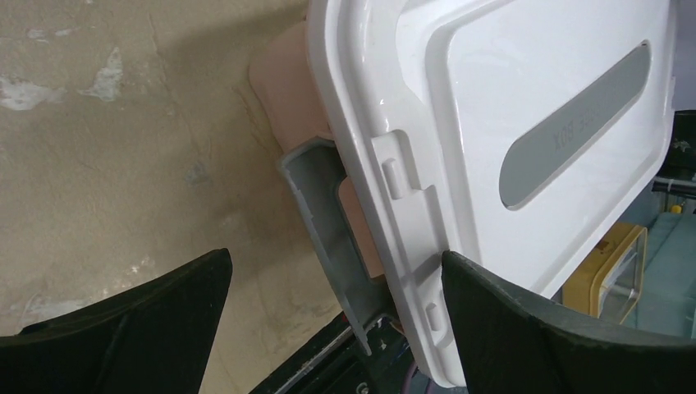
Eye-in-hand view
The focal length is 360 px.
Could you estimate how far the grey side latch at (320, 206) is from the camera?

14 centimetres.

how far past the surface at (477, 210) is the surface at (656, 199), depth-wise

66 centimetres.

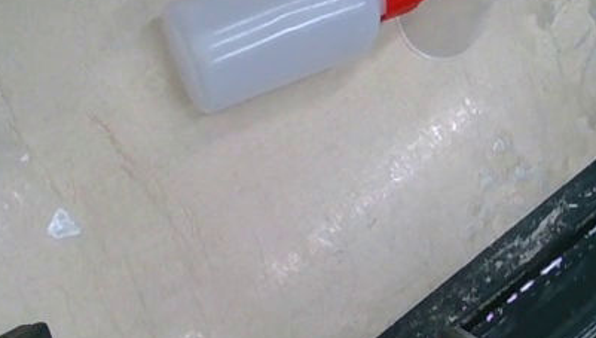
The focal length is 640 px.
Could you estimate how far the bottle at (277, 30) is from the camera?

33 centimetres.

